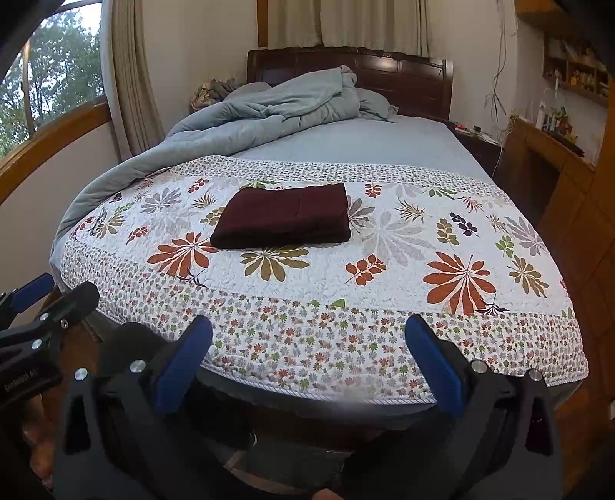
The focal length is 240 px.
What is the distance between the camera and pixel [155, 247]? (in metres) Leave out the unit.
0.506
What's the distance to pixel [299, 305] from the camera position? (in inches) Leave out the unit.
15.8
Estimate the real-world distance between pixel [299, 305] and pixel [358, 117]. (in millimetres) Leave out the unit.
1401
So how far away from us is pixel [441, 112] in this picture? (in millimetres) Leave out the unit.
1476
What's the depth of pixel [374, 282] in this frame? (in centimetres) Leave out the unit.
42.8
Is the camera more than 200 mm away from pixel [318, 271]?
yes
